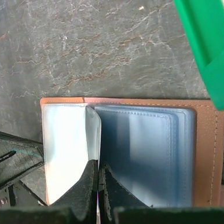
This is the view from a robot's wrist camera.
1. State whether the pale sleeve near (65, 145) appears left or right of the gripper. Answer in a sentence.
Relative to my fingers, the pale sleeve near (65, 145) is on my left.
2. if the hand moves 2 centimeters straight ahead, does it still fall short of the pale sleeve near (65, 145)
Answer yes or no.
Yes.
